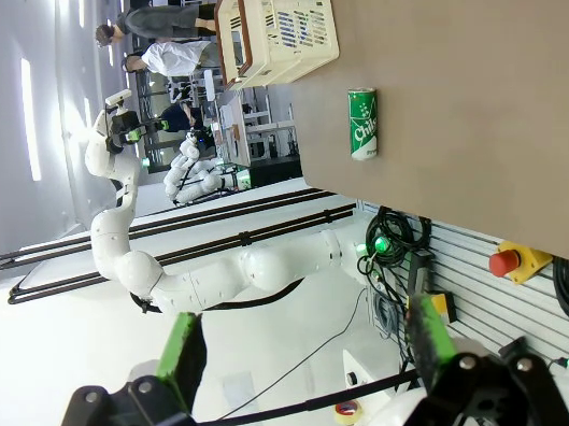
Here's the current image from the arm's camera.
The vertical direction in the picture that takes the basket at (273, 10) to the can at (361, 98) is down.
Carrying the basket at (273, 10) to the can at (361, 98) means a horizontal move to the right in the frame.
